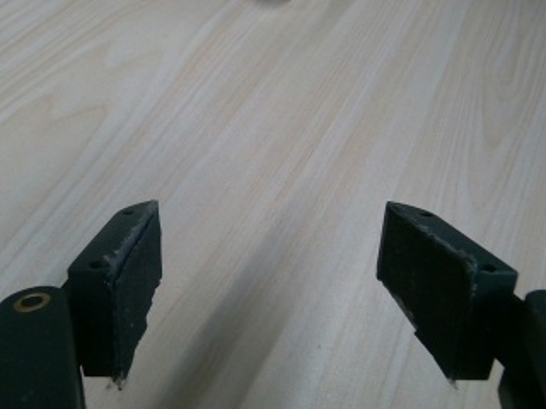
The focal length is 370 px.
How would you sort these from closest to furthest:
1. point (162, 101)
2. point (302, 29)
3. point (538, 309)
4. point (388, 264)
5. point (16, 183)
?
point (538, 309) → point (388, 264) → point (16, 183) → point (162, 101) → point (302, 29)

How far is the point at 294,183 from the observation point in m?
0.16

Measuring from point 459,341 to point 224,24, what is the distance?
183 mm

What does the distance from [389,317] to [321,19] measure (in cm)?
16.6

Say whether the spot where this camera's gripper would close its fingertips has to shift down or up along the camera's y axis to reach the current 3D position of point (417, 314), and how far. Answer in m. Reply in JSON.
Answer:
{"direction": "down", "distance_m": 0.017}

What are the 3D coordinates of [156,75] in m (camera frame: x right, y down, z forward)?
(-0.055, -0.061, 0.169)

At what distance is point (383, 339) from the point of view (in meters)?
0.14

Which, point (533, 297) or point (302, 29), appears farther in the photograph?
point (302, 29)

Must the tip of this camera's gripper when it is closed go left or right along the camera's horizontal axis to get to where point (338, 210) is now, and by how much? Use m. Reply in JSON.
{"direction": "right", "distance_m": 0.029}

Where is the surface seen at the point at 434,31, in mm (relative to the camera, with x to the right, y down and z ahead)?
(99, -107, 237)

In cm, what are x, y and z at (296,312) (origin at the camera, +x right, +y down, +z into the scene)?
(0.8, 4.1, 14.0)

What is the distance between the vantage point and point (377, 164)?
180 mm

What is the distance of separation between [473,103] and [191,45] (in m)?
0.16

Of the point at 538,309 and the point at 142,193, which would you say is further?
the point at 142,193

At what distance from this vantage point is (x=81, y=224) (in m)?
0.13

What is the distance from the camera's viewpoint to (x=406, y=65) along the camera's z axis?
217 mm

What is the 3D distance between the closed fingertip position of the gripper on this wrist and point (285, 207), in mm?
45

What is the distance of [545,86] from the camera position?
239 millimetres

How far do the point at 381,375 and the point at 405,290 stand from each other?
64 millimetres

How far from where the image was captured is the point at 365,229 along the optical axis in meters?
0.16

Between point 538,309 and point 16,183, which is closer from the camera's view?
point 538,309

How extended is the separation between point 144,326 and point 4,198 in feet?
0.30

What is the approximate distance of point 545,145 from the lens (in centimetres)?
21.5

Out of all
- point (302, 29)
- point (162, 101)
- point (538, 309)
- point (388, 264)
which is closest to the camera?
point (538, 309)

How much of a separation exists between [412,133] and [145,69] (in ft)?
0.44

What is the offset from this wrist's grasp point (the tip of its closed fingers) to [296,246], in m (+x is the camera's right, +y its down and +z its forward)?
(0.010, 0.009, 0.038)

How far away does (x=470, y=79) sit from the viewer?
0.737 ft
